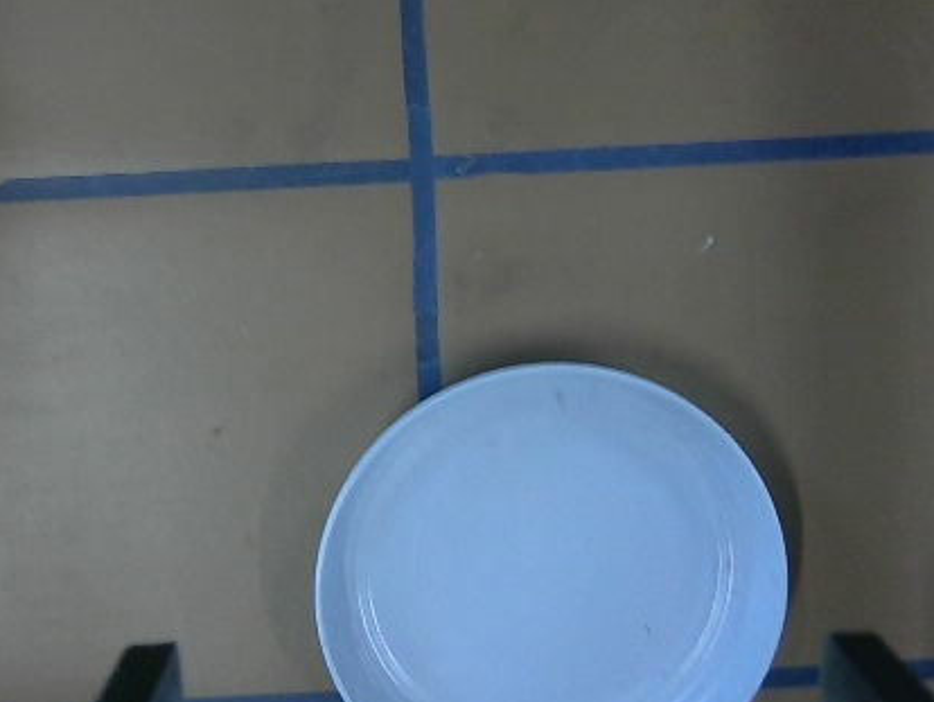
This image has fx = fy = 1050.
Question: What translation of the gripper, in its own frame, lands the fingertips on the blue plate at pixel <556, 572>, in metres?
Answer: Move the gripper 0.049 metres to the right, 0.103 metres down and 0.296 metres forward.

